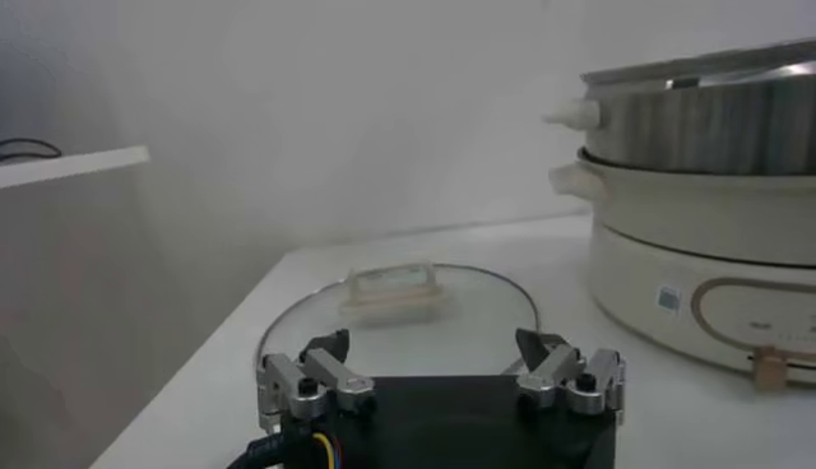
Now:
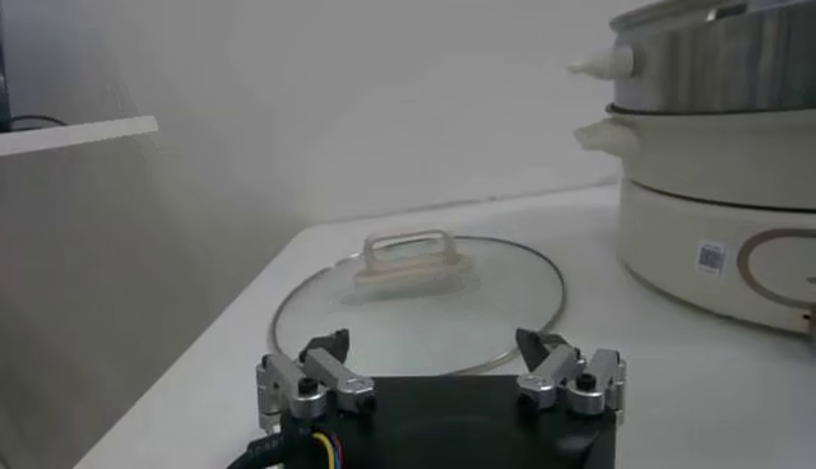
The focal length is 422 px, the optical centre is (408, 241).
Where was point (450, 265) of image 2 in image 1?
[430, 296]
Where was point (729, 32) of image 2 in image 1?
[684, 102]
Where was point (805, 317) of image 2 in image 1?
[749, 358]
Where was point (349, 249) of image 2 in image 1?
[334, 275]
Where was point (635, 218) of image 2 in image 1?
[603, 257]
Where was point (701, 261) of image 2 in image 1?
[660, 302]
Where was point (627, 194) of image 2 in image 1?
[597, 235]
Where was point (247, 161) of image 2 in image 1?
[234, 184]
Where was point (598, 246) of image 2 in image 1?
[571, 278]
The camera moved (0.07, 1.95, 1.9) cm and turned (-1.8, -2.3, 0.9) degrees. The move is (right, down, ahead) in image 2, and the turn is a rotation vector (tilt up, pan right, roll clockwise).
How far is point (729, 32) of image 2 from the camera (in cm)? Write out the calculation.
Same point in image 1: (684, 102)
Lens distortion: small
Without the rotation = (684, 102) rotated by (1.8, 2.3, -0.9) degrees = (710, 78)
Disparity in y = 78 − 32 = 46 px
Pixels from centre = 78 − 241 = -163 px
Depth = (focal length × move down − pixels from centre × move ahead) ÷ disparity = (422 × 1.95 − (-163) × 1.9) ÷ 46 = (822.9 − (-309.7)) ÷ 46 = 1132.6 ÷ 46 = 24.6 cm
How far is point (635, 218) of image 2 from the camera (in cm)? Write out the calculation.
Same point in image 1: (603, 257)
Lens distortion: small
Without the rotation = (603, 257) rotated by (1.8, 2.3, -0.9) degrees = (624, 241)
Disparity in y = 241 − 218 = 23 px
Pixels from centre = 241 − 241 = 0 px
Depth = (focal length × move down − pixels from centre × move ahead) ÷ disparity = (422 × 1.95 − 0 × 1.9) ÷ 23 = (822.9 − 0) ÷ 23 = 822.9 ÷ 23 = 35.8 cm
